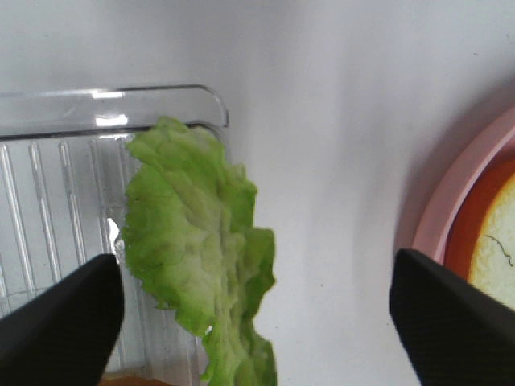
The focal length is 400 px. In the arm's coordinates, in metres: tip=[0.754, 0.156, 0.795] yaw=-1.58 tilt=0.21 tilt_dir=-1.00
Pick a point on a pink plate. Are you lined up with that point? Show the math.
Pink plate: at (492, 146)
Going straight down, the gripper lands at: (255, 279)
Error right in the picture ≈ 0.112 m
Error up in the picture ≈ 0.031 m
Picture right, in the arm's axes = (cos(yaw), sin(yaw)) = (cos(-1.58), sin(-1.58)) = (-0.009, -1.000)
Picture up, in the arm's axes = (-sin(yaw), cos(yaw)) = (1.000, -0.009)
Move = error right × picture right + error up × picture up = 0.112 × (-0.009, -1.000) + 0.031 × (1.000, -0.009) = (0.030, -0.112) m
Target = tip + move = (0.754, 0.156) + (0.030, -0.112) = (0.784, 0.044) m
Length of the move = √(0.030² + (-0.112)²) = 0.116 m
Lined up (within 0.02 m)? 0.116 ≥ 0.02, so no
